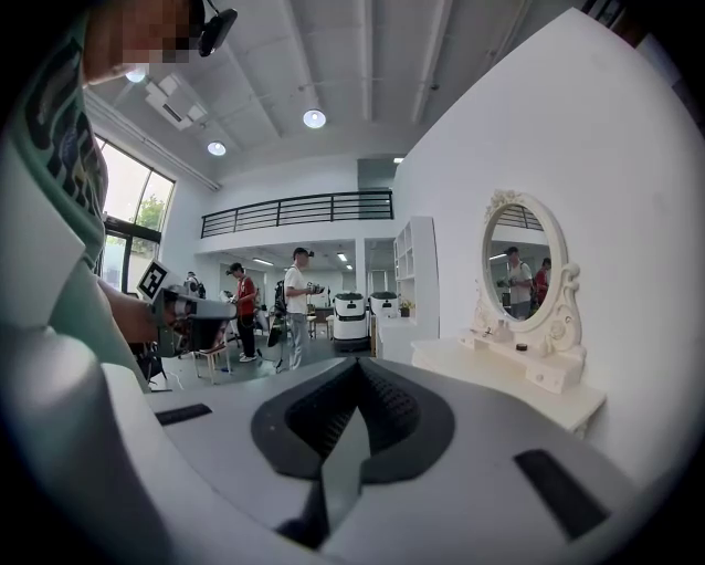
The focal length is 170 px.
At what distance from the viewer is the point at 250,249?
4.448 m

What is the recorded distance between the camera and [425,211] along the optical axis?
1.795 metres

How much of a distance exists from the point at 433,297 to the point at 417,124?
533.0cm

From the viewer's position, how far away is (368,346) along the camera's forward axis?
3.057 m

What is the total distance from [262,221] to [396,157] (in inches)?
162.57

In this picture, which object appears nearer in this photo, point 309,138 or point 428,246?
point 428,246

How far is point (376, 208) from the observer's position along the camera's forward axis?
399.5 centimetres

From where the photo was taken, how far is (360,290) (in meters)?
3.788

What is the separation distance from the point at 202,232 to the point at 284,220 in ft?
10.121

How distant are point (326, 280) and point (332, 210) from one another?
262.9cm

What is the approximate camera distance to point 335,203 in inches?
159.89

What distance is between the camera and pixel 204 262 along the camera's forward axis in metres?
4.566

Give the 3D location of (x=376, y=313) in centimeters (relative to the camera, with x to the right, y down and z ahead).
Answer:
(42.6, 55.9, 296.4)

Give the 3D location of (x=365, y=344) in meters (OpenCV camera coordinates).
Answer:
(0.237, 1.169, 3.049)

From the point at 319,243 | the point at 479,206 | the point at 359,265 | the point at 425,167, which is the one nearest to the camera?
the point at 479,206

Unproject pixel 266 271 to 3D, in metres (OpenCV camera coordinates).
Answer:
(-3.590, -0.446, 6.573)

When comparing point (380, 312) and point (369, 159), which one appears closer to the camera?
point (380, 312)

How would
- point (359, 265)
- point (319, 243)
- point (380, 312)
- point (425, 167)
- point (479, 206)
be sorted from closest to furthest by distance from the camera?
point (479, 206), point (425, 167), point (380, 312), point (359, 265), point (319, 243)

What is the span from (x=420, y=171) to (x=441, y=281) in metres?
1.403

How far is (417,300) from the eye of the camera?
161.3 cm

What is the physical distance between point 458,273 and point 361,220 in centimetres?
308.7

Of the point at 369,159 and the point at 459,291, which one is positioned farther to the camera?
the point at 369,159

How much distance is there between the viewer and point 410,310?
6.663 ft
